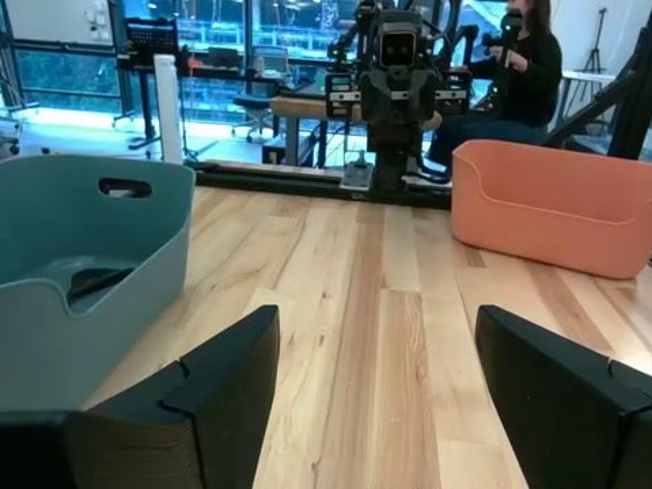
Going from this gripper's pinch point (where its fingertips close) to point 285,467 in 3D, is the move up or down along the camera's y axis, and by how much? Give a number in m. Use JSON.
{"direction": "down", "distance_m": 0.118}

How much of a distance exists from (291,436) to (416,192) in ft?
1.763

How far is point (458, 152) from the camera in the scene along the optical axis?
0.625 m

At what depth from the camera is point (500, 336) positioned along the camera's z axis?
3.60 inches

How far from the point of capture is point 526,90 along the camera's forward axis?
2169 millimetres

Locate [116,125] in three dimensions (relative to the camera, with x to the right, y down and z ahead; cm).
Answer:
(-216.6, -122.9, 459.7)

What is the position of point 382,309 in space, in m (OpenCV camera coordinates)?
(0.057, 0.065, 0.441)

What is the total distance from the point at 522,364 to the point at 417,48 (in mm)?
546

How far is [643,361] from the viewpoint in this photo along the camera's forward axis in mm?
382

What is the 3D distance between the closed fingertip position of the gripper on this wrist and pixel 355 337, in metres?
0.294

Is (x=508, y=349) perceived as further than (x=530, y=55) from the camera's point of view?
No

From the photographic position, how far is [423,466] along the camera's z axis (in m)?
0.275

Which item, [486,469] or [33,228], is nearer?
[486,469]

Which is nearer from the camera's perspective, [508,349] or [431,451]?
[508,349]

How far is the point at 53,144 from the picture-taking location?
3.835 metres

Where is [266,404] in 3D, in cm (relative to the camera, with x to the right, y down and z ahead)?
(-1.2, 3.4, 9.3)

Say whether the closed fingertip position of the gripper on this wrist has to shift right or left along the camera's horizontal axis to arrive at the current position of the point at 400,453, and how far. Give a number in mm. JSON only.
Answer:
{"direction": "right", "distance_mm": 35}

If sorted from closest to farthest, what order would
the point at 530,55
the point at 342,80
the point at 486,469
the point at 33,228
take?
the point at 486,469 < the point at 33,228 < the point at 342,80 < the point at 530,55

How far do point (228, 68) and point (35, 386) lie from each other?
3.887m

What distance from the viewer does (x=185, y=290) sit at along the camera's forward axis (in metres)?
0.454

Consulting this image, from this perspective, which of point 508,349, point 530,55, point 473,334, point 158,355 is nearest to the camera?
point 508,349

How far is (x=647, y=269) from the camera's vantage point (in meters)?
0.560

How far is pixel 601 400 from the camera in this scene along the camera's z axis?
0.062 meters

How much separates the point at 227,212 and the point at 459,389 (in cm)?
43.9

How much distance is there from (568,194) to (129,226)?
60.0 centimetres

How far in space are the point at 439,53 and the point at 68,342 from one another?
54.6 centimetres

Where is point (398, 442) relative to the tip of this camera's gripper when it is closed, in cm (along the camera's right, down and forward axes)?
(3.5, 11.2, 18.2)
